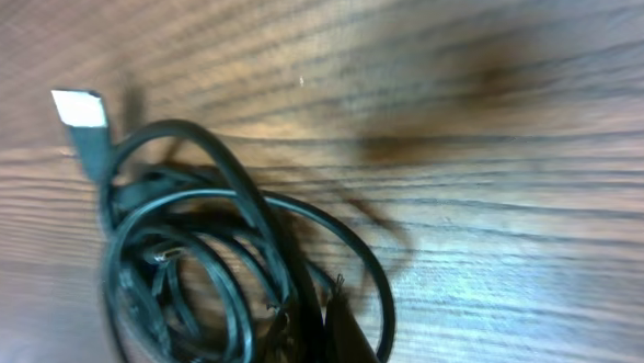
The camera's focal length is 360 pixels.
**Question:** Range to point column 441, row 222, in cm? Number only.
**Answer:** 12.1

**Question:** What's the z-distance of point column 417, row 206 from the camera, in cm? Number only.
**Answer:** 12.3

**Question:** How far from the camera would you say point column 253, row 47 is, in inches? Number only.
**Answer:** 4.9

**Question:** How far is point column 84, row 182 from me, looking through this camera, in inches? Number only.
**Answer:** 7.2

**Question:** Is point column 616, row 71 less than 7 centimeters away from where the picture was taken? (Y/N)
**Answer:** N

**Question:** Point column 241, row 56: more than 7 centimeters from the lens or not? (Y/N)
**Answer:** Y

